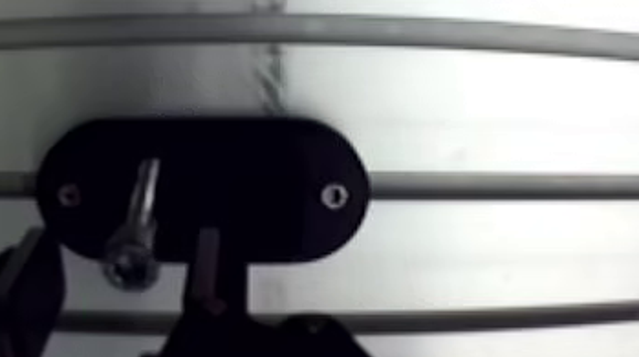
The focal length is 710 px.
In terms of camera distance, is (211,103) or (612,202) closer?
(211,103)

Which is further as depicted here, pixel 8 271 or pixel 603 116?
pixel 603 116

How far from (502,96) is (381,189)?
5.1 cm

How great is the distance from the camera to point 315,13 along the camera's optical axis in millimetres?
211

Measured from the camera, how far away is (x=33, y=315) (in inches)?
5.75

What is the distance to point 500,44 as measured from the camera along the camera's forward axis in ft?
0.737

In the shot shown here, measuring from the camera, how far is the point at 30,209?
219 mm

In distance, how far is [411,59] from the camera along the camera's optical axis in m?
0.217

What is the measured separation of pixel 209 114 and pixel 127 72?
2.9cm

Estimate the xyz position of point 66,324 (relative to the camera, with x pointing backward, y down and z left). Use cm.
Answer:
(-23.7, 5.3, 9.0)

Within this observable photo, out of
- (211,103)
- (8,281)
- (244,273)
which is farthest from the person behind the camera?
(211,103)

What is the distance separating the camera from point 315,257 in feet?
0.723

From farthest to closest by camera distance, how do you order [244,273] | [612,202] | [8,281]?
1. [612,202]
2. [244,273]
3. [8,281]

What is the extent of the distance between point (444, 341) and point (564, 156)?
0.078 m

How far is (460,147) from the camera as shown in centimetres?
22.7

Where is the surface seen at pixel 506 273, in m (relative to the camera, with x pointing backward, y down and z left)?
(-0.241, 0.033, -0.066)

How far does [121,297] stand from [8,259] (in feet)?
0.257

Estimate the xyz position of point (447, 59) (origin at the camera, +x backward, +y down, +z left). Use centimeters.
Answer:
(-21.9, -3.8, -4.1)

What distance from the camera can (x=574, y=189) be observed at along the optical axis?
0.792 feet

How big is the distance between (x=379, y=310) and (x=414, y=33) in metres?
0.094

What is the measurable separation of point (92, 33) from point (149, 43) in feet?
0.063

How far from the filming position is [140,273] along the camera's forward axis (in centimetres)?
17.0

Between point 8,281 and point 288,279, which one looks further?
point 288,279
